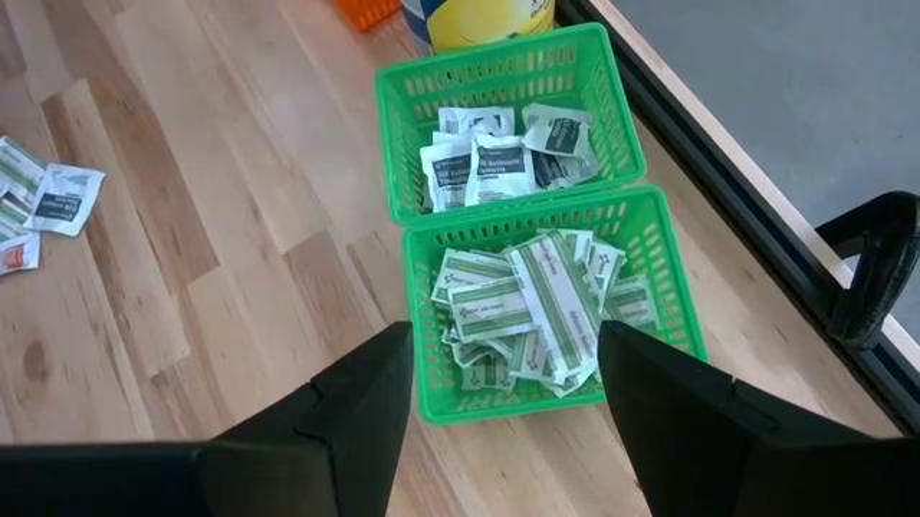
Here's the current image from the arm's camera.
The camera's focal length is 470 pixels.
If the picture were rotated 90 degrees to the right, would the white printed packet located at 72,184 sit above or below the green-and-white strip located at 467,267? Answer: Above.
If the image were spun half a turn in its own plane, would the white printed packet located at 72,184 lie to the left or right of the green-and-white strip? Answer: Right.
